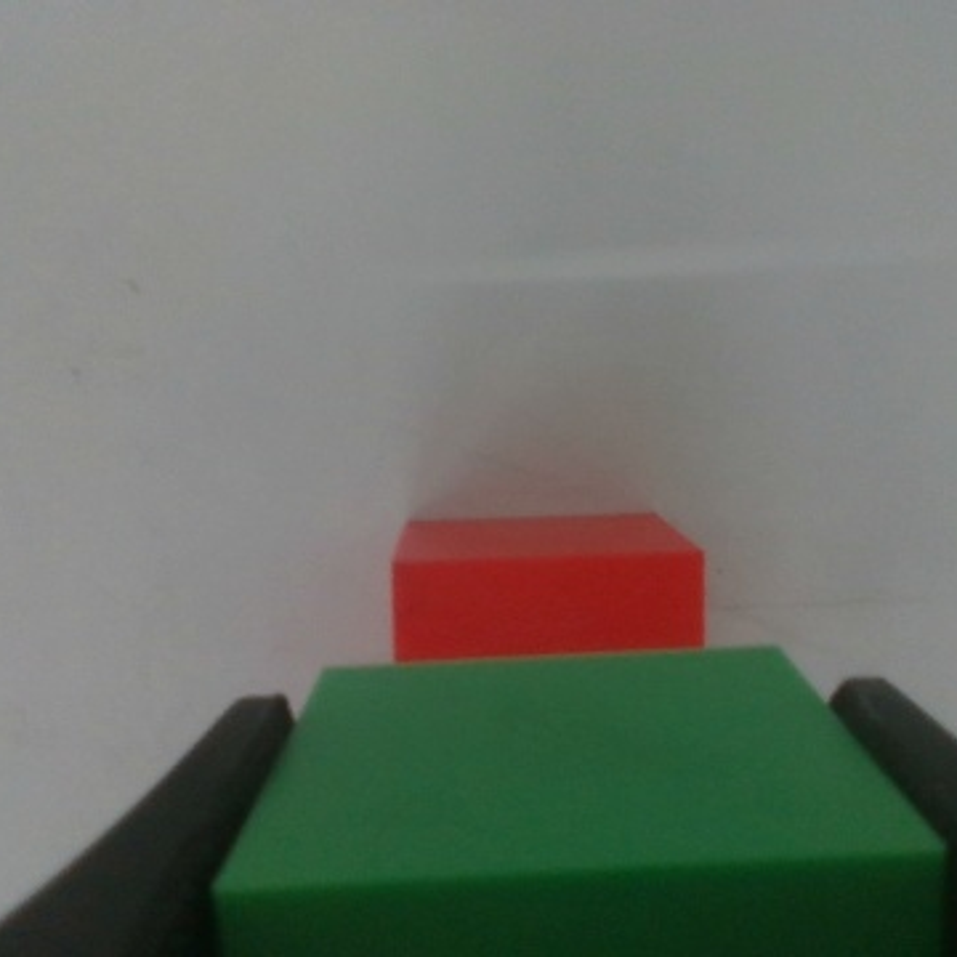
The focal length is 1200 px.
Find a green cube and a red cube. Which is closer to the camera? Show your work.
Green cube: at (583, 806), depth: about 9.7 cm
Red cube: at (578, 583), depth: about 18.3 cm
Compare the depths: 9.7 < 18.3
Closer: green cube
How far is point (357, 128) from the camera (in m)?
0.229
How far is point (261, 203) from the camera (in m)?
0.227
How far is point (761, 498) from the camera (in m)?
0.240
